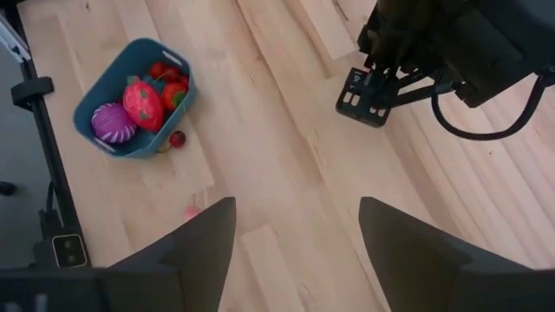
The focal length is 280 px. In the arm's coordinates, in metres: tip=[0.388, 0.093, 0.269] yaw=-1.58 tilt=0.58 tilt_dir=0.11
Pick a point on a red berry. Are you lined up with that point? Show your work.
Red berry: pixel (178, 138)
Where the gripper would land: (300, 215)
Error right in the picture ≈ -0.168 m
Error up in the picture ≈ 0.105 m
Picture right, in the arm's axes = (cos(yaw), sin(yaw)) = (cos(-1.58), sin(-1.58)) = (-0.009, -1.000)
Picture up, in the arm's axes = (-sin(yaw), cos(yaw)) = (1.000, -0.009)
Move = error right × picture right + error up × picture up = -0.168 × (-0.009, -1.000) + 0.105 × (1.000, -0.009) = (0.107, 0.167) m
Target = tip + move = (0.388, 0.093) + (0.107, 0.167) = (0.495, 0.260) m
Length of the move = √(0.107² + 0.167²) = 0.198 m
Lined up (within 0.02 m)? 0.198 ≥ 0.02, so no
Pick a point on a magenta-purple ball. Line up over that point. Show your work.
Magenta-purple ball: pixel (114, 126)
Where the gripper would land: (300, 215)
Error right in the picture ≈ -0.240 m
Error up in the picture ≈ 0.113 m
Picture right, in the arm's axes = (cos(yaw), sin(yaw)) = (cos(-1.58), sin(-1.58)) = (-0.009, -1.000)
Picture up, in the arm's axes = (-sin(yaw), cos(yaw)) = (1.000, -0.009)
Move = error right × picture right + error up × picture up = -0.240 × (-0.009, -1.000) + 0.113 × (1.000, -0.009) = (0.115, 0.239) m
Target = tip + move = (0.388, 0.093) + (0.115, 0.239) = (0.503, 0.332) m
Length of the move = √(0.115² + 0.239²) = 0.265 m
Already lined up (within 0.02 m)? 0.265 ≥ 0.02, so no
